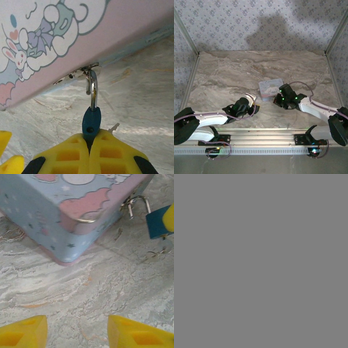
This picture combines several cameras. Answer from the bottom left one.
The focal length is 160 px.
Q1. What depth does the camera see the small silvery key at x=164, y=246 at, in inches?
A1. 8.7 inches

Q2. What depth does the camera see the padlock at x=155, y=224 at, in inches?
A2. 6.0 inches

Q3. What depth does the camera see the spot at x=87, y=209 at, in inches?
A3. 4.3 inches

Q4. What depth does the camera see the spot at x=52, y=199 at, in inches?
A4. 4.1 inches

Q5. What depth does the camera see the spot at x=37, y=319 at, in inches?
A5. 3.1 inches

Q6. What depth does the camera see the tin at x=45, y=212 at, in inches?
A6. 4.5 inches

